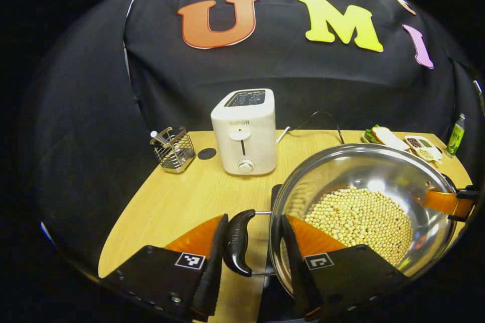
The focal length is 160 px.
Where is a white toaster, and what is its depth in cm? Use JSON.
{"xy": [244, 122], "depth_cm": 25.6}
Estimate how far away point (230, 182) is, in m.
0.321
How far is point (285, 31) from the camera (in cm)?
40.0
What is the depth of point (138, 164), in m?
0.516
